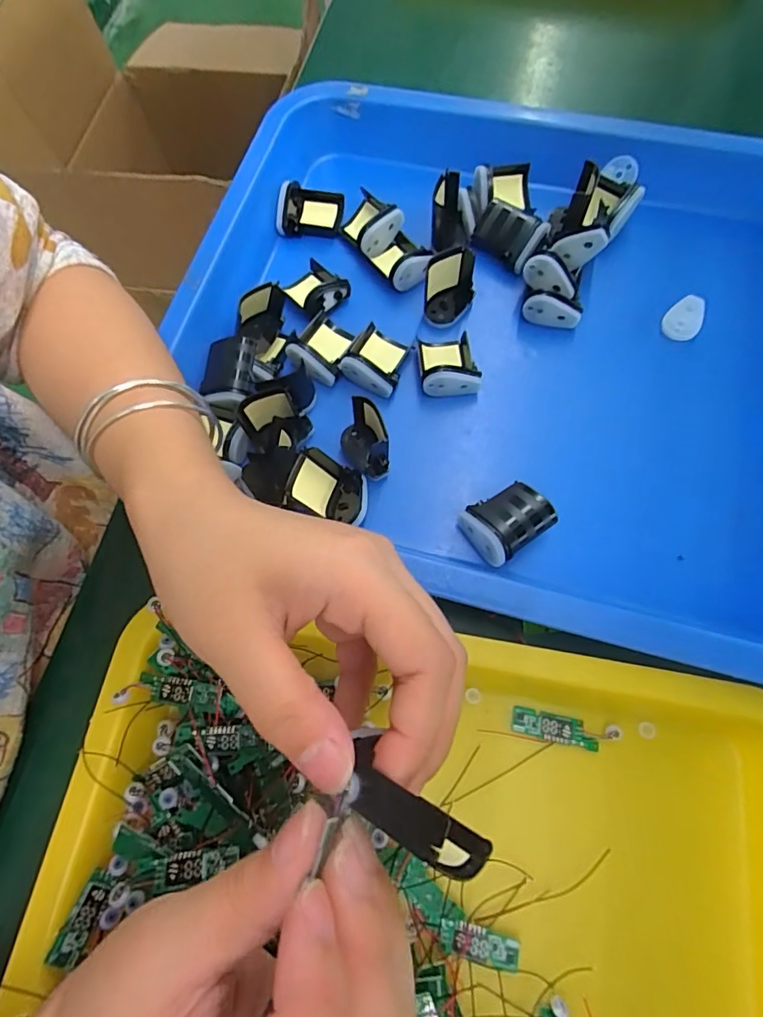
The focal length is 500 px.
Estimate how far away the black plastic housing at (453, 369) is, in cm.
30.8
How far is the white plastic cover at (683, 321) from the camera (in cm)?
31.8
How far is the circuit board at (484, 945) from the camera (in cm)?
21.8
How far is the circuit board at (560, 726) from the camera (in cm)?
24.9
